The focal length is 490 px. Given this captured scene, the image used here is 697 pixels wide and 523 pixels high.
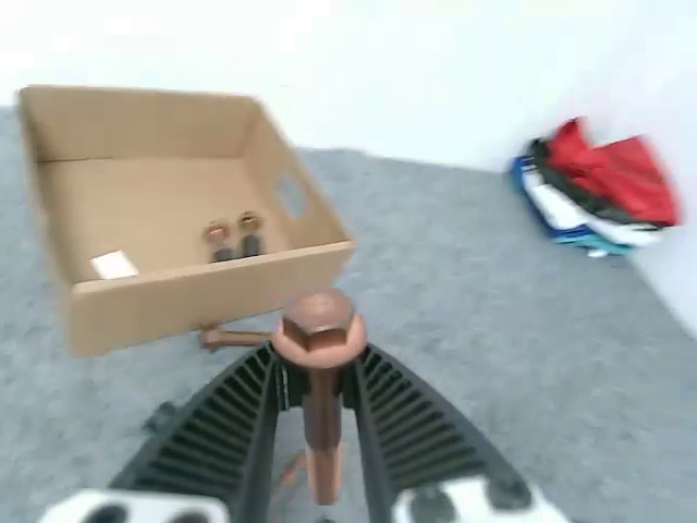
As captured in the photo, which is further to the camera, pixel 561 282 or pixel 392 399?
pixel 561 282

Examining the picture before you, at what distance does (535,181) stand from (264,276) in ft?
1.53

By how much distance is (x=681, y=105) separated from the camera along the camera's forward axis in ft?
2.12

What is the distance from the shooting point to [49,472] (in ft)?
0.84

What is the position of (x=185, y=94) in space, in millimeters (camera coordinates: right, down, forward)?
(-134, -138, 409)

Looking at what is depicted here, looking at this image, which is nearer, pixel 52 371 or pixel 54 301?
pixel 52 371

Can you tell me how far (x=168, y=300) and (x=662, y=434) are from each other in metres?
0.47

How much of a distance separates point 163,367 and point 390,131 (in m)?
0.39

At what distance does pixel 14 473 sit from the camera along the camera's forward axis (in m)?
0.25

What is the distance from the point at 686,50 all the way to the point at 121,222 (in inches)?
28.06

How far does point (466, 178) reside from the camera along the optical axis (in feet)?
2.19

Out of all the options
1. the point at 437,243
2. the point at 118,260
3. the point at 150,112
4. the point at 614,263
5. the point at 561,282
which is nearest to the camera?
the point at 118,260

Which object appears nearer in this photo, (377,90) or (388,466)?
(388,466)

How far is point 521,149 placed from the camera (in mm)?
702

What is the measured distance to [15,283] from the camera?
318 mm

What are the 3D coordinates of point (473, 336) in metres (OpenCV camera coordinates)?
(0.118, 0.070, 0.459)

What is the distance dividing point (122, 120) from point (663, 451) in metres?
0.56

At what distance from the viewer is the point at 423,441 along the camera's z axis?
0.09 m

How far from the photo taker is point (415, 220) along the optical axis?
547mm

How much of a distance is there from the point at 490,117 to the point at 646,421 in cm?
38.7

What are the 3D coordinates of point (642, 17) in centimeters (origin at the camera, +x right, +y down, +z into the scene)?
(35.3, -29.1, 58.7)

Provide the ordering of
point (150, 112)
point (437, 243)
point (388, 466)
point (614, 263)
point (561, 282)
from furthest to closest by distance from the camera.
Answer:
point (614, 263) → point (561, 282) → point (437, 243) → point (150, 112) → point (388, 466)

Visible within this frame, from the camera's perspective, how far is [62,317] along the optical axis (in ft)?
0.99
